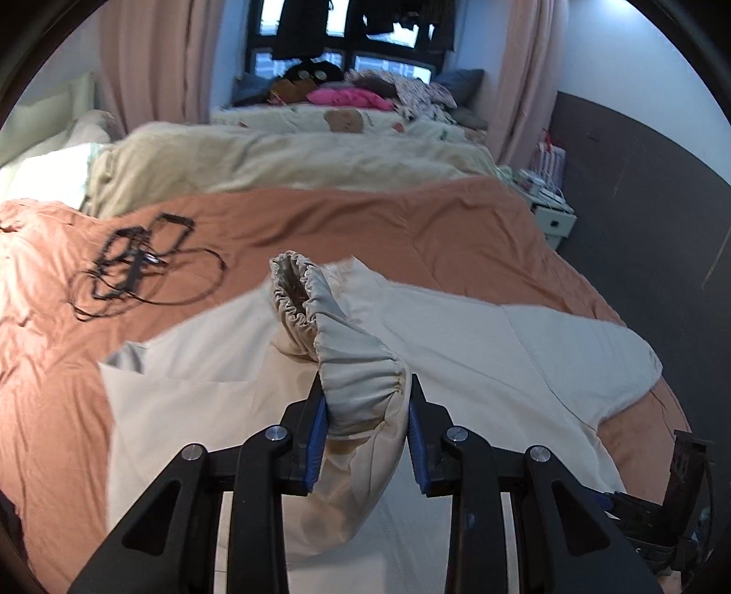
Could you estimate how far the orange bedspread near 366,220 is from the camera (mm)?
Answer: Roughly 604mm from the viewpoint.
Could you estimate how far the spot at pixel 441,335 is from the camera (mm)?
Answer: Roughly 424mm from the viewpoint.
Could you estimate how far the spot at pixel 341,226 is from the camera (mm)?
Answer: Roughly 591mm from the viewpoint.
